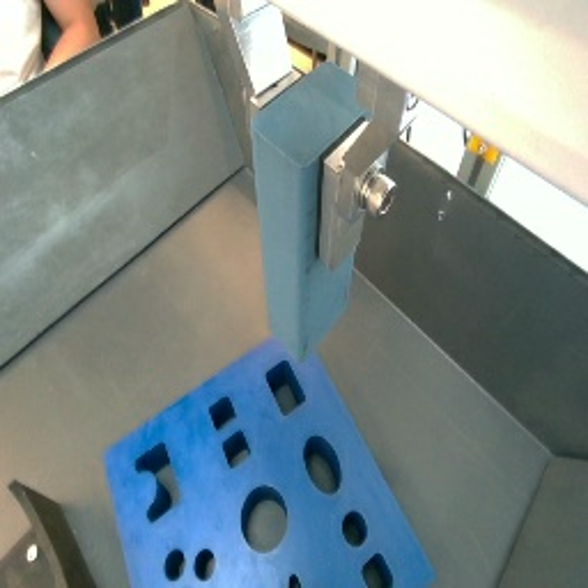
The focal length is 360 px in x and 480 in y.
### does the camera sit more than 28 in from the spot at pixel 453,375
Nope.

### Quick check: how far is the spot at pixel 109,387 from the spot at pixel 152,522? Answer in inches. Round it. Answer in a sentence.
A straight line from the spot at pixel 109,387 to the spot at pixel 152,522 would be 6 in long.

### Depth check: which is nearer the camera, the spot at pixel 51,90 or the spot at pixel 152,522? Answer in a sentence.
Of the spot at pixel 51,90 and the spot at pixel 152,522, the lower depth value goes to the spot at pixel 152,522.

### How far back from the lens is the spot at pixel 299,488? Answer in inches. Round it. Answer in a sentence.
The z-distance from the camera to the spot at pixel 299,488 is 13 in.

### Am I right that the spot at pixel 109,387 is closer to the camera than the spot at pixel 341,478, or not?
Nope.

### If I'm looking through this camera, how far away is the spot at pixel 501,219? Answer in inches. Round it. Answer in a sentence.
Measured from the camera, the spot at pixel 501,219 is 14 in away.

### How far do you reckon the spot at pixel 341,478 is from the spot at pixel 501,219? Answer in inches. Round it. Answer in a sentence.
The actual distance between the spot at pixel 341,478 and the spot at pixel 501,219 is close to 10 in.

